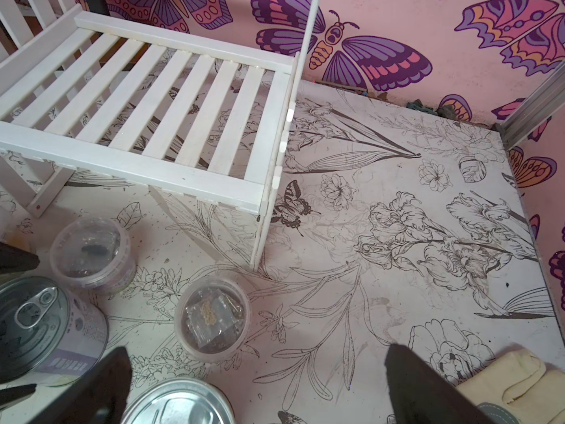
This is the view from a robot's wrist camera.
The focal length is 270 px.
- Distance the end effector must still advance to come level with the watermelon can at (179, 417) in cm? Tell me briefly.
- Something like 2.7 centimetres.
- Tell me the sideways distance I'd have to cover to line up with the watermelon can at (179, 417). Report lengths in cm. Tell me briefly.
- Probably 4.9 centimetres left.
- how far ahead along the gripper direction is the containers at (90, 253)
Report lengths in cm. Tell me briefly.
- Approx. 15.4 centimetres.
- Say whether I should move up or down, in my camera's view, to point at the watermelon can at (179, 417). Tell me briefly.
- Down, in its own frame.
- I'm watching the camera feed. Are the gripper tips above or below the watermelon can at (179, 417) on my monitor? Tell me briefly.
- In the image, the gripper tips are above the watermelon can at (179, 417).
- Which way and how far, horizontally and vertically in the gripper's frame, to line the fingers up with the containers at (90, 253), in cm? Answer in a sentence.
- Move 17.0 centimetres left and 6.4 centimetres down.
